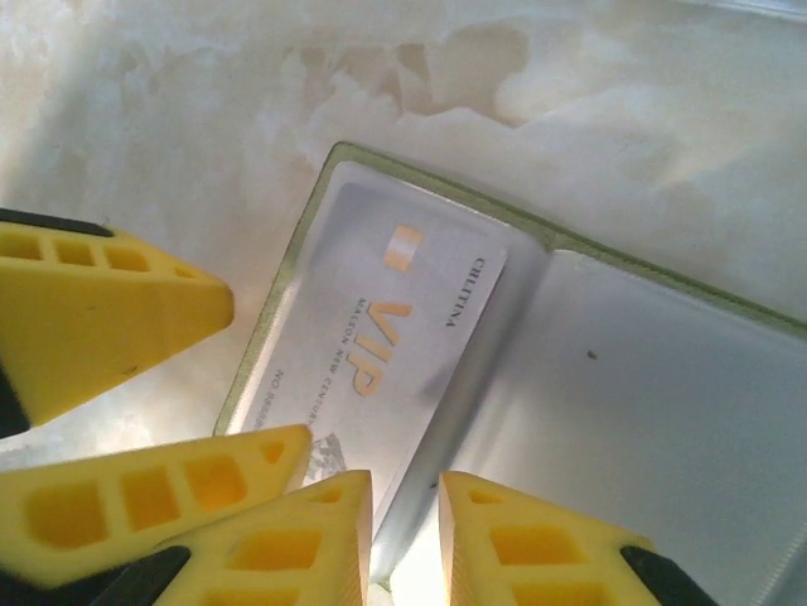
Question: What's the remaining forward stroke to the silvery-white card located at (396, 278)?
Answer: 5.3 centimeters ahead.

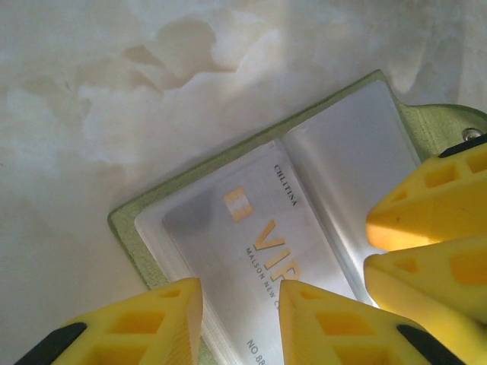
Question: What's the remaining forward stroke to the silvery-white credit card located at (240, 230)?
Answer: 2.7 centimeters ahead.

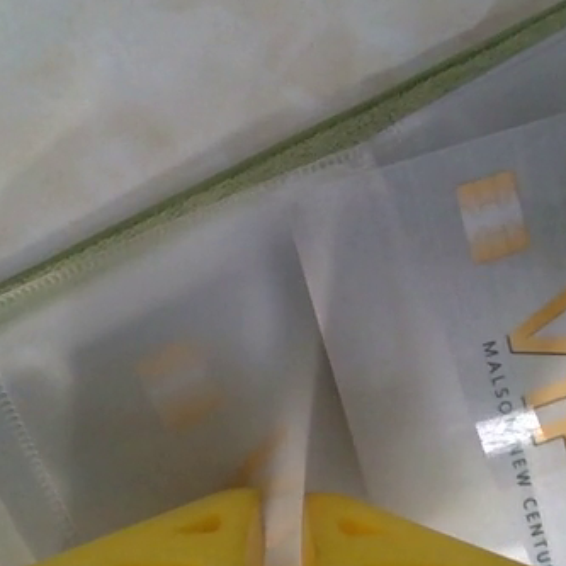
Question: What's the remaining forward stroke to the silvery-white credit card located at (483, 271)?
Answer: 1.3 centimeters ahead.

